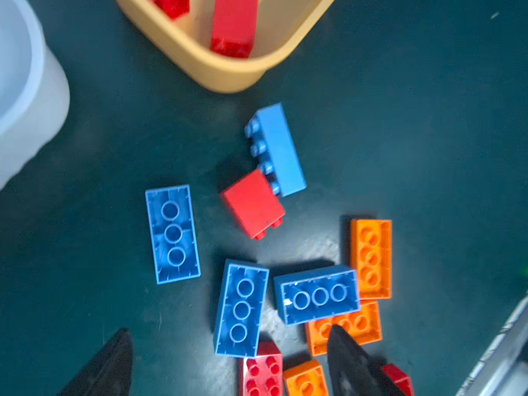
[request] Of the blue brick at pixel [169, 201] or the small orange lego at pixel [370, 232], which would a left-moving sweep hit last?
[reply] the blue brick
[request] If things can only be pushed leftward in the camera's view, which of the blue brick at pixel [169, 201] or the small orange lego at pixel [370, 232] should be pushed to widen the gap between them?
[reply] the blue brick
